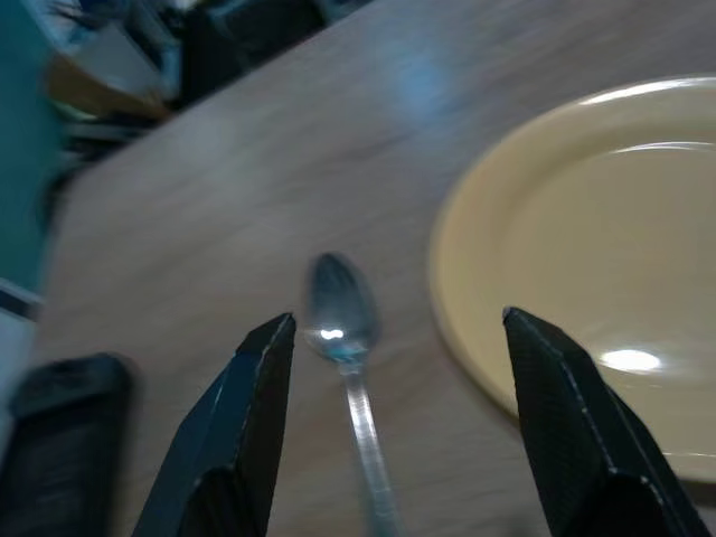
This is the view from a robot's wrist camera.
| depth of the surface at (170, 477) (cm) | 6.4 |
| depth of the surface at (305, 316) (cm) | 27.5 |
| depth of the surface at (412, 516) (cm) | 18.6 |
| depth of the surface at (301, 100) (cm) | 47.8 |
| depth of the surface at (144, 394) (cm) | 30.7 |
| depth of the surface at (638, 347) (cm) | 18.7 |
